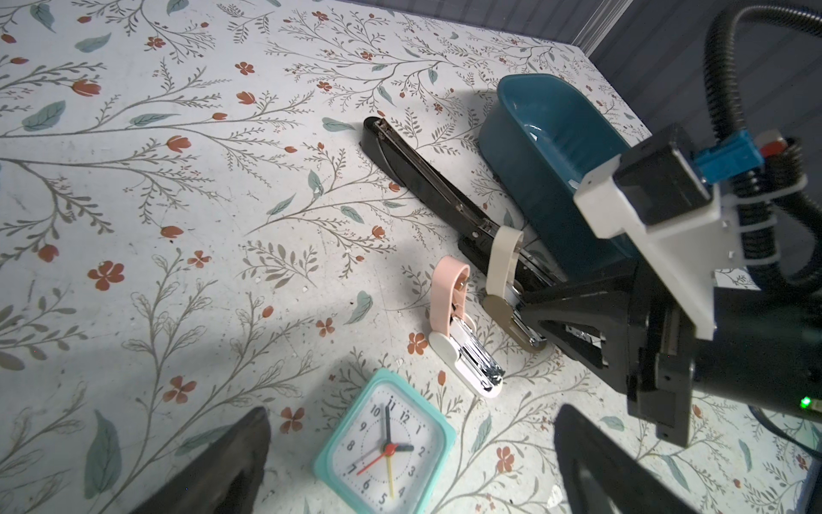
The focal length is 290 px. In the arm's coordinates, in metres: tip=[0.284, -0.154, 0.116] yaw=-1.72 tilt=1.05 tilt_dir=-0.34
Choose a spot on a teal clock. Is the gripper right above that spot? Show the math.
Teal clock: pixel (381, 459)
Spot straight below the gripper: (362, 433)
Offset right in the picture ≈ 0.011 m
Offset up in the picture ≈ -0.012 m
Picture right, in the arm's axes = (cos(yaw), sin(yaw)) = (cos(-1.72), sin(-1.72)) = (-0.149, -0.989)
Picture up, in the arm's axes = (-sin(yaw), cos(yaw)) = (0.989, -0.149)
Move = offset right * picture right + offset up * picture up = 0.011 * (-0.149, -0.989) + (-0.012) * (0.989, -0.149) = (-0.014, -0.009) m
New position = tip + move = (0.284, -0.154) + (-0.014, -0.009) = (0.270, -0.163) m
Length of the move = sqrt((-0.014)^2 + (-0.009)^2) = 0.017 m
Lined up (within 0.02 m)? 0.017 < 0.02, so yes
